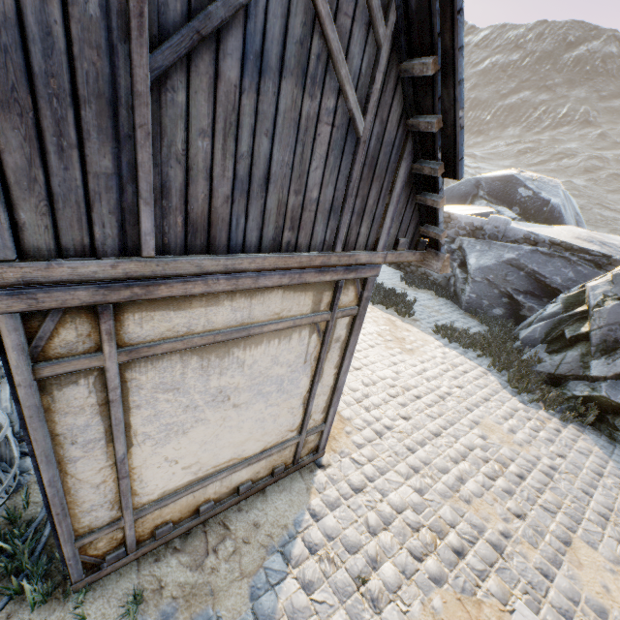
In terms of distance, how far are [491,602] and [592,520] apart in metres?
2.41

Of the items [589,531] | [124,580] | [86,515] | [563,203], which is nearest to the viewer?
[86,515]

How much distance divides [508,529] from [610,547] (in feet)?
4.70

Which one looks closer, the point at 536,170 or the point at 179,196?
the point at 179,196

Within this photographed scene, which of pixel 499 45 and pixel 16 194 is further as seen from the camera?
pixel 499 45

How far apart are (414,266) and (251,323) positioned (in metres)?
12.5

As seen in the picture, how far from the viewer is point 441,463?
16.1ft

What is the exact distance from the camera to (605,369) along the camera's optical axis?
661cm

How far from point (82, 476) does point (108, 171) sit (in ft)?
7.28

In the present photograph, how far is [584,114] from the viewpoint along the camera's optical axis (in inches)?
2384

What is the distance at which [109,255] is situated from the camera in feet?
5.97

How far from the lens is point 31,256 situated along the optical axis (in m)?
1.61

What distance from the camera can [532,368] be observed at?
8.11 metres

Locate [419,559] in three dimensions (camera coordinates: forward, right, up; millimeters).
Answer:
(3596, 1275, -2893)

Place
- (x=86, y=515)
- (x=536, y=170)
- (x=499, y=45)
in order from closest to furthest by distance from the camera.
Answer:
1. (x=86, y=515)
2. (x=536, y=170)
3. (x=499, y=45)

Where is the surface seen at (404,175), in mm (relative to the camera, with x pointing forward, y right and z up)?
(2961, 902, 1282)

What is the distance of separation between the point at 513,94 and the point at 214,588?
9523 centimetres

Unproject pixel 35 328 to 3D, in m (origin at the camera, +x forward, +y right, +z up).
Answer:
(1.74, -1.54, -0.11)

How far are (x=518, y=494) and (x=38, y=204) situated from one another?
6372 millimetres

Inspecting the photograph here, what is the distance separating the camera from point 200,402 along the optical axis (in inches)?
107

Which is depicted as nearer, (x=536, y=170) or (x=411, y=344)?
(x=411, y=344)

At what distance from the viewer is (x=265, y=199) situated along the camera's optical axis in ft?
7.39

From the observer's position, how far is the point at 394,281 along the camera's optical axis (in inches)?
509
